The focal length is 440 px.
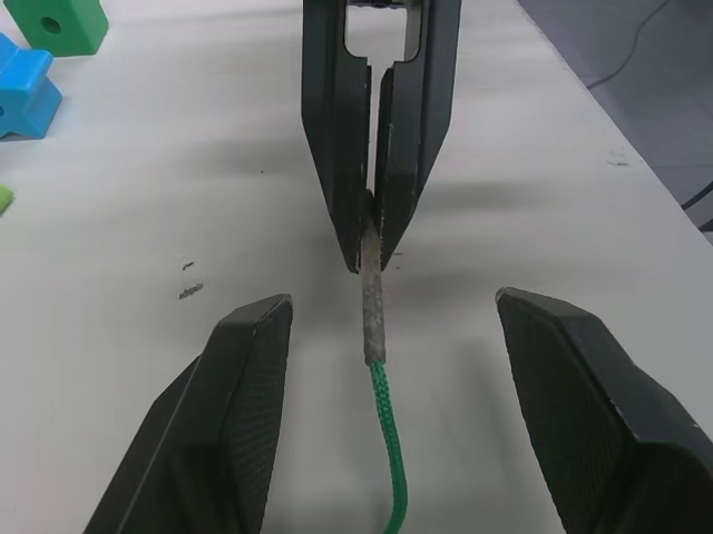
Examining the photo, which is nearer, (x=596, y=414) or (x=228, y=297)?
(x=596, y=414)

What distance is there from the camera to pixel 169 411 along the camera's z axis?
63mm

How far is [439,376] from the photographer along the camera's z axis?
0.113 metres

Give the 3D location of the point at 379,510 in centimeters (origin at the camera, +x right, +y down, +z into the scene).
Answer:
(0.5, 5.3, 9.5)

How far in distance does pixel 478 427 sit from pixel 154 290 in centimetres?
9.9

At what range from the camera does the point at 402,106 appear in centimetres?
9.9

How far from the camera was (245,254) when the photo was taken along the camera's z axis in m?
0.138

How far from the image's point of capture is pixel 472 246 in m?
0.139

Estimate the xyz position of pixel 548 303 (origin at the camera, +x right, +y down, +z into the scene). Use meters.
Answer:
(0.037, 0.007, 0.084)

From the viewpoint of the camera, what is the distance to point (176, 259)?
5.42 inches

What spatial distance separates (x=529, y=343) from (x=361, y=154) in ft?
0.180

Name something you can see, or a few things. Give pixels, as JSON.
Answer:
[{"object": "lace", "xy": [393, 446]}]

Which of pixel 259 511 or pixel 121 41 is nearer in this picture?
pixel 259 511

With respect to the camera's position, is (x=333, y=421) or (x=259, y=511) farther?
(x=333, y=421)

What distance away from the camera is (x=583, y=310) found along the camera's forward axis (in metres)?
0.076

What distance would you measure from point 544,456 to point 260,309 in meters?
0.058

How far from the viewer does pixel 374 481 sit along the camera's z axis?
0.324ft

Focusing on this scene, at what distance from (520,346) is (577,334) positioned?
0.018 meters
